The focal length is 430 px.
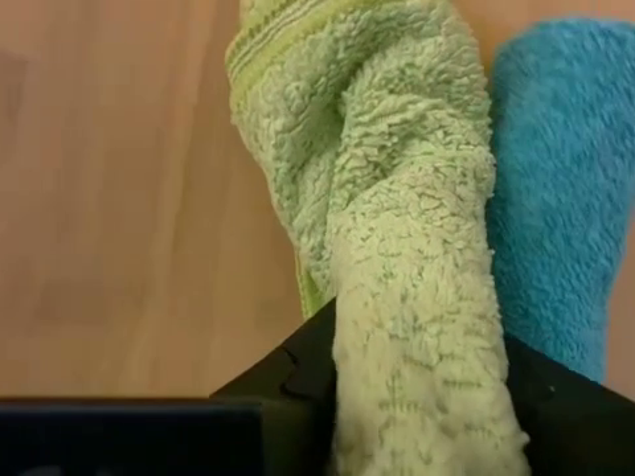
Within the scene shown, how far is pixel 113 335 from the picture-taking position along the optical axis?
13.6cm

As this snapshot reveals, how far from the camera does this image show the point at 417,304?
69 mm

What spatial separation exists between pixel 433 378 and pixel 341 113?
6.5 centimetres

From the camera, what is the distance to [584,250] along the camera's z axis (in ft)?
0.35

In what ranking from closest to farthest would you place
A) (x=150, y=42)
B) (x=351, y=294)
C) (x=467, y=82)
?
(x=351, y=294), (x=467, y=82), (x=150, y=42)

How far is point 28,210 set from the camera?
0.13 meters

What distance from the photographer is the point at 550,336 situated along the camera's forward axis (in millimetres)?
106

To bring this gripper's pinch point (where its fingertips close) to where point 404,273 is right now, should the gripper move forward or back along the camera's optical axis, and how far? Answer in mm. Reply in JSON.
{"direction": "back", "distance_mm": 35}

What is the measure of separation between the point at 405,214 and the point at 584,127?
0.06 metres

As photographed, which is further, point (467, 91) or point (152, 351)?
point (152, 351)

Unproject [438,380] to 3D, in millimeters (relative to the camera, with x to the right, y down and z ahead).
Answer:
(18, 21, 63)

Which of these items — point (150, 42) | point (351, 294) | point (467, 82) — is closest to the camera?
point (351, 294)

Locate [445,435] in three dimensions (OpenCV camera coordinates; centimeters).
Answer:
(1.8, 2.9, 6.0)

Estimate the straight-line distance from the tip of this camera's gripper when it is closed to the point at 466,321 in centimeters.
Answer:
4.0

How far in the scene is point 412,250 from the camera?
76 mm

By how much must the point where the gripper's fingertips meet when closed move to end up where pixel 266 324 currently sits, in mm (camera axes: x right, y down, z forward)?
(-38, 9, 36)

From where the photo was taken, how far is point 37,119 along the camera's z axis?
0.414 feet

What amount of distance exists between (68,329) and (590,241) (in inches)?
5.91

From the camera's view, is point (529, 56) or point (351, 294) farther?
point (529, 56)

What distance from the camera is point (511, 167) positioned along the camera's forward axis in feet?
0.36

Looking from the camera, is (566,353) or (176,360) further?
(176,360)

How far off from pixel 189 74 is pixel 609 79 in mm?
116

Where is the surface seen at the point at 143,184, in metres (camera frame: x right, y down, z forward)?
(-0.051, -0.016, 0.133)

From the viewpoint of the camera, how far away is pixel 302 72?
0.10 meters

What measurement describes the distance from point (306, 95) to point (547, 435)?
0.270 feet

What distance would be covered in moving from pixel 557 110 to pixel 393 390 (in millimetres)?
87

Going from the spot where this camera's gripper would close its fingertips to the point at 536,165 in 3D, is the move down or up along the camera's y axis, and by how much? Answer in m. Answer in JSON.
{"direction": "up", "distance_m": 0.039}
